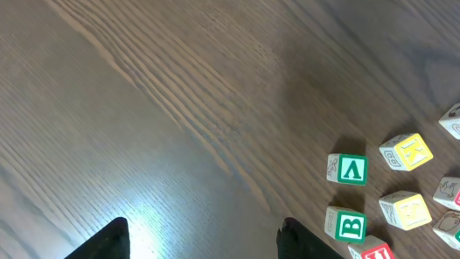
Q1. For the block near (x=402, y=204), what's the left/right correction for the gripper?
A1. Approximately 20.8 cm right.

Q2. For the wooden cube near (x=456, y=194), what's the left/right correction for the gripper?
A2. Approximately 26.2 cm right.

Q3. Tell me how much farther the gripper must advance to line up with the wooden cube near (x=456, y=194).
A3. About 16.2 cm, forward only.

Q4. what's the forward distance to the block near (x=402, y=204) from the fingertips along the gripper's axis
A4. Close to 15.9 cm.

